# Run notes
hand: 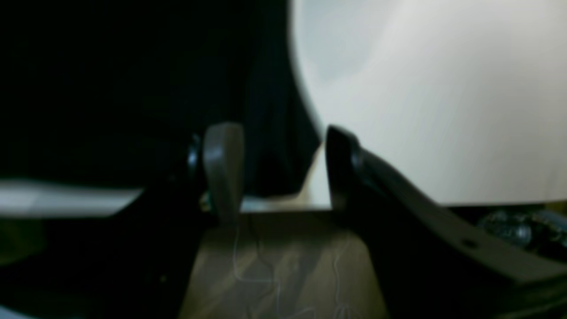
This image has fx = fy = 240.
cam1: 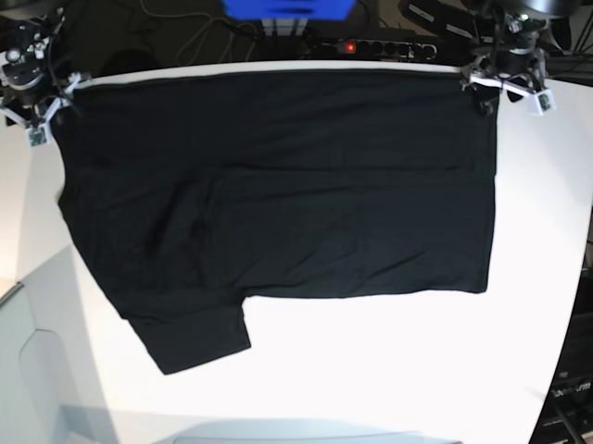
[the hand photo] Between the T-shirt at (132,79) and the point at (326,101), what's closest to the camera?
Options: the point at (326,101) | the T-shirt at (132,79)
the T-shirt at (132,79)

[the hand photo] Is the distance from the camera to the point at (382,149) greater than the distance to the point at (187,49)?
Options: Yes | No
Yes

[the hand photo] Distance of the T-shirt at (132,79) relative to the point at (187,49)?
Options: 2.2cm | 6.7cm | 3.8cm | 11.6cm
3.8cm

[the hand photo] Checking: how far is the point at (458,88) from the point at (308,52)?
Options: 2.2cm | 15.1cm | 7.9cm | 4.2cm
15.1cm

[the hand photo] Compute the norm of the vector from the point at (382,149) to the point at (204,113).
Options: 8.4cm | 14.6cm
14.6cm

